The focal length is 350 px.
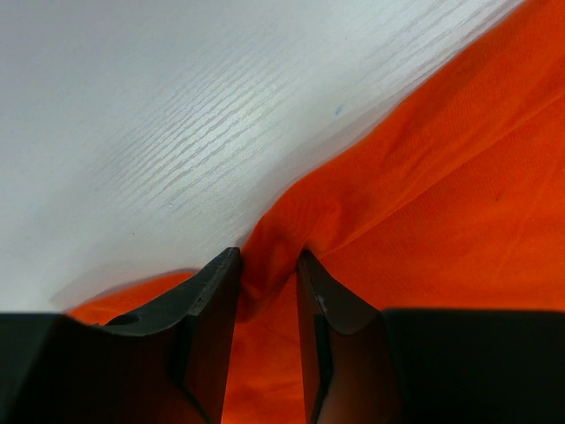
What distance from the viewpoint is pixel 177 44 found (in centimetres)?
13.2

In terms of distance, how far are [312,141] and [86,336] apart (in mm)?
113

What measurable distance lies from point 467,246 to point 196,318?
11.8 cm

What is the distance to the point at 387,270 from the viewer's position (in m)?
0.15

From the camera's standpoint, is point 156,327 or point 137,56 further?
point 137,56

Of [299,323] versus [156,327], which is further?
[299,323]

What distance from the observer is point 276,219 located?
5.54 inches

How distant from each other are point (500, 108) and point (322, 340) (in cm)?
11.6

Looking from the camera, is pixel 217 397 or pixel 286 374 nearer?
pixel 217 397

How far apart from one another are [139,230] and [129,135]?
0.134 ft

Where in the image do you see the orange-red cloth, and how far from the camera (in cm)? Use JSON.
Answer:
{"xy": [269, 265], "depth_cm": 14.7}

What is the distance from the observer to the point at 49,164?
146mm

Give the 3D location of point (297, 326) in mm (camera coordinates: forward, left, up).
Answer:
(157, -9, -49)

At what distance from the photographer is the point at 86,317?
16.3cm

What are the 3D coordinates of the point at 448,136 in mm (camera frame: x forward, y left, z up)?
(129, -64, 30)

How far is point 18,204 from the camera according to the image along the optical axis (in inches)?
5.98

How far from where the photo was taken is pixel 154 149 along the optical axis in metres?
0.14

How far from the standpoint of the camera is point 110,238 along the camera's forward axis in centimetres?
15.4
